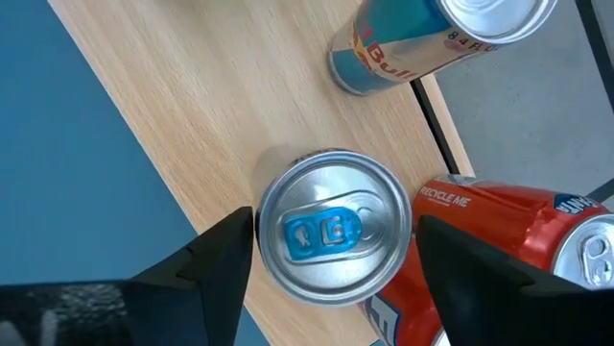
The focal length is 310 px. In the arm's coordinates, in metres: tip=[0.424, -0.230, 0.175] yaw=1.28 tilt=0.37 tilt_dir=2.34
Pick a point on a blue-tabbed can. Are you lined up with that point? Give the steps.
Blue-tabbed can: at (333, 235)
Going straight down, the gripper lands at: (340, 226)
Error right in the picture ≈ -0.005 m
Error up in the picture ≈ -0.001 m
Picture right, in the arm's axes = (cos(yaw), sin(yaw)) = (cos(1.28), sin(1.28)) = (0.287, 0.958)
Picture up, in the arm's axes = (-sin(yaw), cos(yaw)) = (-0.958, 0.287)
Move = error right × picture right + error up × picture up = -0.005 × (0.287, 0.958) + (-0.001) × (-0.958, 0.287) = (0.000, -0.005) m
Target = tip + move = (0.424, -0.230) + (0.000, -0.005) = (0.424, -0.235) m
Length of the move = √(0.000² + (-0.005)²) = 0.005 m
Lined up (within 0.02 m)? 0.005 < 0.02, so yes
